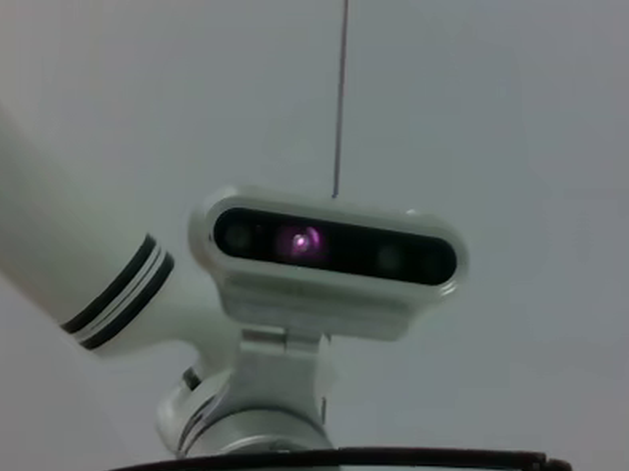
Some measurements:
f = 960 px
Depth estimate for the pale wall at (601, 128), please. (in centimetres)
81.0 cm
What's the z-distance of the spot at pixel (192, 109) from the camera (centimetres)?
78.1 cm
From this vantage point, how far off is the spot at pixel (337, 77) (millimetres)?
786 mm
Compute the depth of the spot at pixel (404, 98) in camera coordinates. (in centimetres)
79.3 cm
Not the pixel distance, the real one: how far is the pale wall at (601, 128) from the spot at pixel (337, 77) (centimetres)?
22.4 cm
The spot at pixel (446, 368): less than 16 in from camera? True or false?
false
